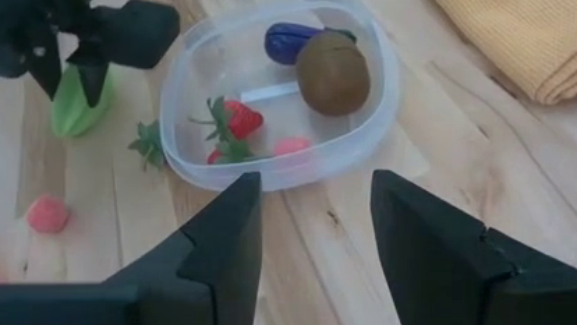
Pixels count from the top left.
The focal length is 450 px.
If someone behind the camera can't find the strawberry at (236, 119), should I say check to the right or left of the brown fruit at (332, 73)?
left
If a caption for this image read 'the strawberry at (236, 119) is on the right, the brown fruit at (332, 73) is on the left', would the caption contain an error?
yes
